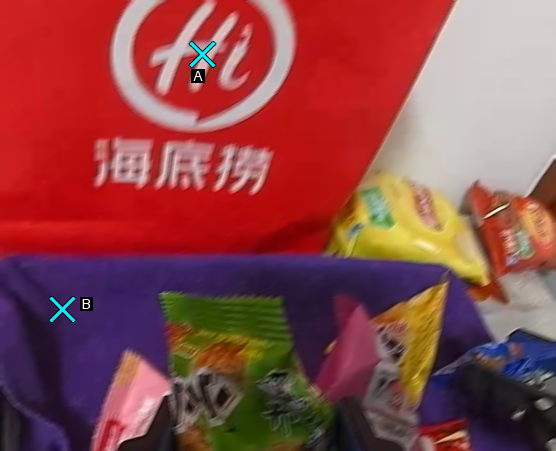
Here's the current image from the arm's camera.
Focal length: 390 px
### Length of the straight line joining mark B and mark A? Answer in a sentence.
Measured point to point, mark B and mark A are 6.1 inches apart.

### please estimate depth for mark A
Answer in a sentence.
The depth of mark A is 6.6 inches.

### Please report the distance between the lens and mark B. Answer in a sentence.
By my estimate, mark B is 7.6 inches from the camera.

